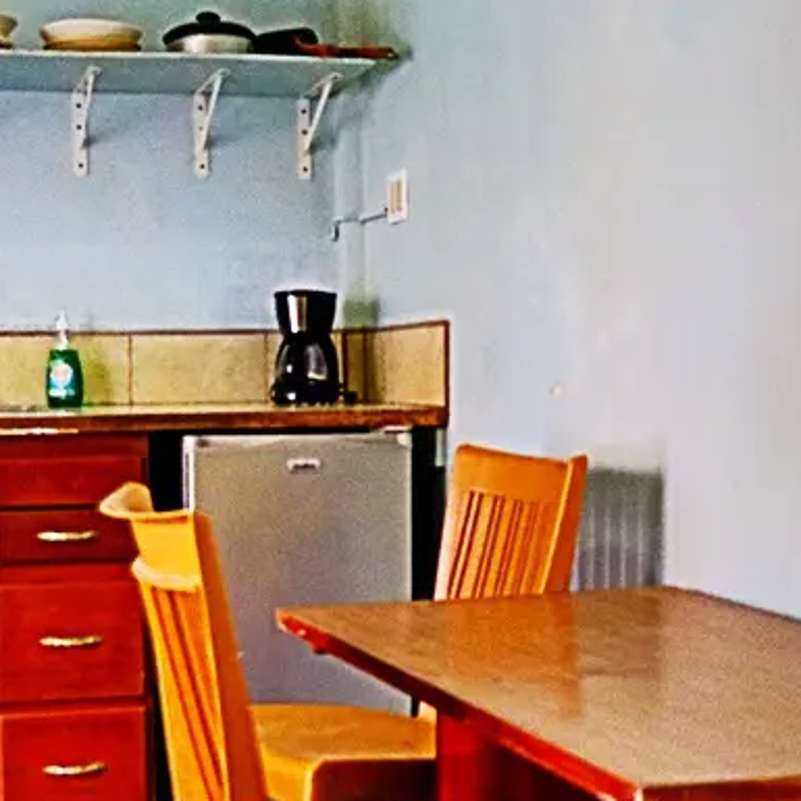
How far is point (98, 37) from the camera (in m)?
3.562
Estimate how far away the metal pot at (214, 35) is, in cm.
361.1
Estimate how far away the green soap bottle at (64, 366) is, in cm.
377.3
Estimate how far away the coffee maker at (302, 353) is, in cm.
366.4
